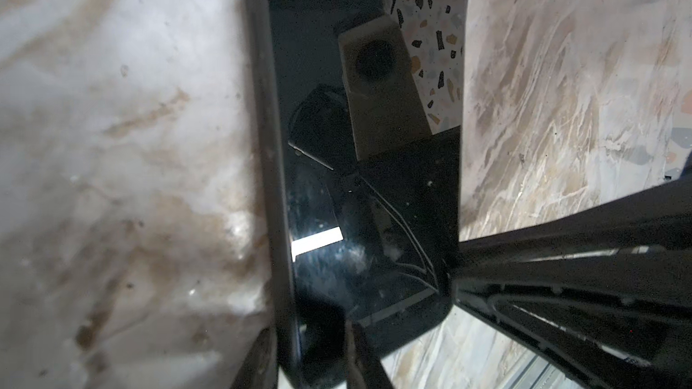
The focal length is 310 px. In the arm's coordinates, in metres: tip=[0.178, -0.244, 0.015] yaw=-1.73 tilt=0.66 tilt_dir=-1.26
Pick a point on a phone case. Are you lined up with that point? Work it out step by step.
Phone case: pixel (261, 71)
Where the gripper would land if lowered straight down: (307, 347)
Offset right in the image: about -0.010 m
Offset up in the image: about 0.075 m
Image right, in the arm's axes = (cos(yaw), sin(yaw)) = (cos(-1.73), sin(-1.73)) = (-0.159, -0.987)
Image up, in the arm's axes = (-sin(yaw), cos(yaw)) = (0.987, -0.159)
Move = offset right * image right + offset up * image up = -0.010 * (-0.159, -0.987) + 0.075 * (0.987, -0.159) = (0.076, -0.002) m
New position = tip + move = (0.178, -0.244) + (0.076, -0.002) = (0.254, -0.246) m
Length of the move = sqrt(0.076^2 + (-0.002)^2) = 0.076 m
Lined up (within 0.02 m)? 0.076 >= 0.02, so no
